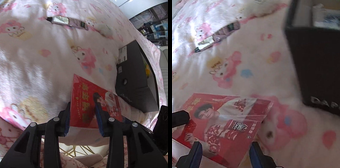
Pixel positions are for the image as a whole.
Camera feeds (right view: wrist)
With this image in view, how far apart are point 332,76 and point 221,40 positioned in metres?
0.28

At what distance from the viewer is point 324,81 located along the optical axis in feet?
0.35

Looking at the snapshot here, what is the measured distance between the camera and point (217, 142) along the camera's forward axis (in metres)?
0.12

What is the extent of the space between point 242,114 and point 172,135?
9.8 centimetres

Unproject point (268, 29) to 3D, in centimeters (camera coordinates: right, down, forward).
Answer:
(2.9, -11.0, 25.1)

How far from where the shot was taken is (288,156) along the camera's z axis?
0.394ft

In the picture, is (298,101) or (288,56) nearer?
(298,101)

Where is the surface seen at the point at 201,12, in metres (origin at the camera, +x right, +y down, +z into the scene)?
(-0.199, -0.306, 0.450)

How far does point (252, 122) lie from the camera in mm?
132

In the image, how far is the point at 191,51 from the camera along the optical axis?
33.6cm

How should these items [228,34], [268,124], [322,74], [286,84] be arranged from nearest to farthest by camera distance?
[322,74]
[268,124]
[286,84]
[228,34]

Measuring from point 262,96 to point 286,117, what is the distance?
45mm

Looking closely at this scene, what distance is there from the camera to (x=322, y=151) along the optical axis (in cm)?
10.8

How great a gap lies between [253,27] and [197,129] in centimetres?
23.4

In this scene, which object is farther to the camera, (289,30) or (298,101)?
(298,101)

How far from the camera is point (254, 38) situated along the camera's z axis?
0.831 ft

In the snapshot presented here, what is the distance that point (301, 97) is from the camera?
16.2cm
